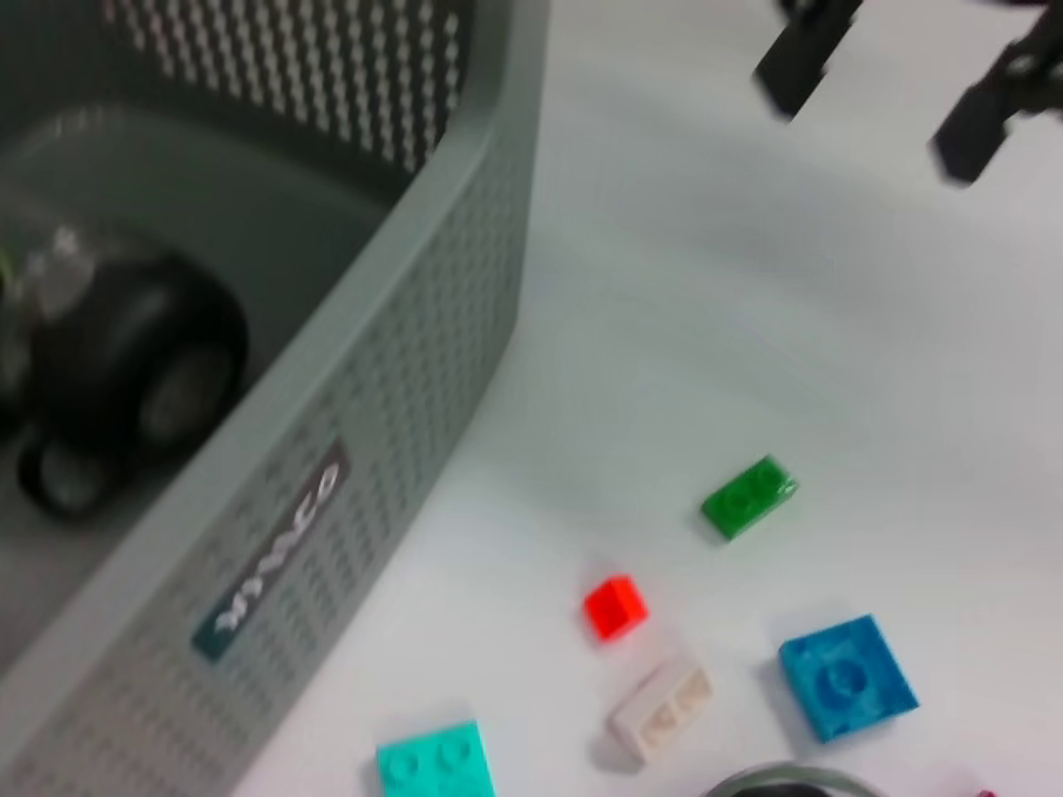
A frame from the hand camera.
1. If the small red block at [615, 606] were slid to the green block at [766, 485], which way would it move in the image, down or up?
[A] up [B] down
[A]
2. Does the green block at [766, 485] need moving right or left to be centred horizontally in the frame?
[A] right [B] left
[B]
